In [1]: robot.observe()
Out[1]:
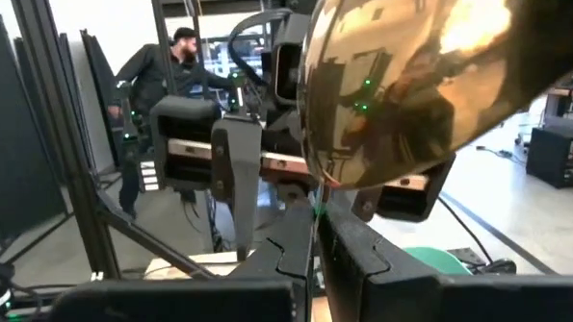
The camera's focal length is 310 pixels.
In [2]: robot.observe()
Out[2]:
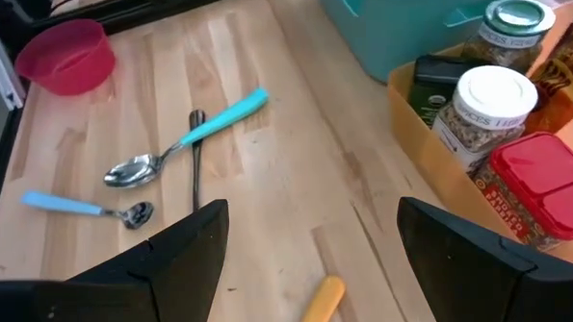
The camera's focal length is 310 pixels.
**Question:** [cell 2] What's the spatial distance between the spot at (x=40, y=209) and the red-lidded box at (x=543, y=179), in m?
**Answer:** I get 0.45 metres.

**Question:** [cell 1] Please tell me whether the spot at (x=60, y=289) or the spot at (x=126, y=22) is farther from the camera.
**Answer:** The spot at (x=126, y=22) is farther.

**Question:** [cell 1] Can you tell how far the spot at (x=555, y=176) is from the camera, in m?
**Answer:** Looks like 2.86 metres.

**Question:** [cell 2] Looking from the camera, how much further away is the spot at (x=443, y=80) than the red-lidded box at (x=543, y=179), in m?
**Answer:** The spot at (x=443, y=80) is farther by 0.05 metres.

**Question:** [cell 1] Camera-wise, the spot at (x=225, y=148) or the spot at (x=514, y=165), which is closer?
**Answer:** The spot at (x=225, y=148) is closer.

